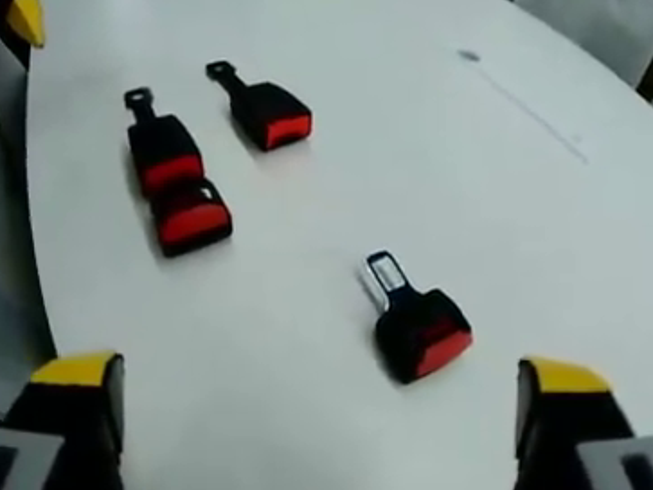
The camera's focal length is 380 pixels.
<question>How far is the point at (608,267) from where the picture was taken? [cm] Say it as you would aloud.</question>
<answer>thirty-one centimetres</answer>
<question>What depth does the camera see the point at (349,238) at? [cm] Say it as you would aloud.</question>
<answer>twenty-eight centimetres</answer>
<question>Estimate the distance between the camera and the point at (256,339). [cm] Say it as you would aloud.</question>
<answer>twenty-two centimetres</answer>
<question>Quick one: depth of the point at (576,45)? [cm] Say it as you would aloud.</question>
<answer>seventy-eight centimetres</answer>
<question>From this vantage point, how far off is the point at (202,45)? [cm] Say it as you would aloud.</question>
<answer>forty centimetres</answer>
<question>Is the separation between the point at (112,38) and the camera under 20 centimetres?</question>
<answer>no</answer>
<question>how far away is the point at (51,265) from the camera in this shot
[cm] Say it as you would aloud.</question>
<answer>twenty-two centimetres</answer>
